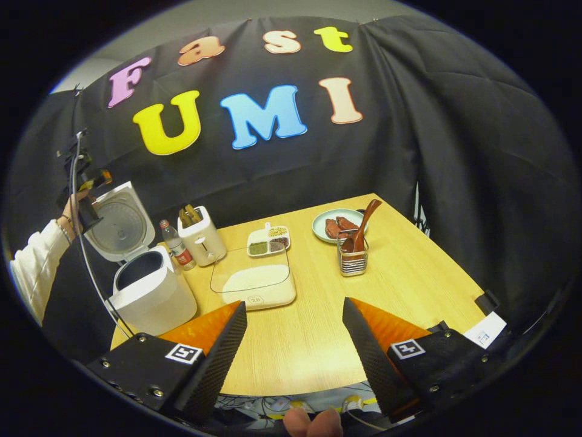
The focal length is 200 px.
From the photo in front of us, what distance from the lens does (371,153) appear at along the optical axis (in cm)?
86.9

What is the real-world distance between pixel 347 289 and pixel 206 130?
84.9cm

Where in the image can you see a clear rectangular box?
(257, 280)

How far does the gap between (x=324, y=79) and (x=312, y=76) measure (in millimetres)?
58

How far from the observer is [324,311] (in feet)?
1.34

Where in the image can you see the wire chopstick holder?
(353, 258)

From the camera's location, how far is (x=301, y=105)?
2.434 ft

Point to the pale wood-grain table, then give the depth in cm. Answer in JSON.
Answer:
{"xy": [411, 279], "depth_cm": 41.7}

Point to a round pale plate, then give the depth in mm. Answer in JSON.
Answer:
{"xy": [326, 220], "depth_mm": 731}

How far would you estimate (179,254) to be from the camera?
0.59 meters

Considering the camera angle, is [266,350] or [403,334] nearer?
[403,334]

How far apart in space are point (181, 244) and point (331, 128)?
0.84m

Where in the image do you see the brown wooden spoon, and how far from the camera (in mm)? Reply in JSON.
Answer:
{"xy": [363, 224], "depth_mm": 481}

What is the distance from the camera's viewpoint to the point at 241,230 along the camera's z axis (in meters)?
0.81

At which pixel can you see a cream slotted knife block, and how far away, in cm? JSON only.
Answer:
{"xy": [200, 238], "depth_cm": 58.6}

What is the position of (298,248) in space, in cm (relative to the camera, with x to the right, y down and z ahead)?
(2.5, 11.3, 63.9)

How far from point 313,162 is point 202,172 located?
515 millimetres

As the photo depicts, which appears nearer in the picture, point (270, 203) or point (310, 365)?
point (310, 365)

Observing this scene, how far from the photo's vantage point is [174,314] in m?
0.36

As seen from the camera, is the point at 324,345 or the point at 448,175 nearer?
the point at 324,345

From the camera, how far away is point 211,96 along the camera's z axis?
62.9 cm

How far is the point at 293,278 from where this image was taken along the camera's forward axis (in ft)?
1.70

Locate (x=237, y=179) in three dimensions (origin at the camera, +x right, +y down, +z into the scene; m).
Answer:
(-0.243, -0.202, 0.847)
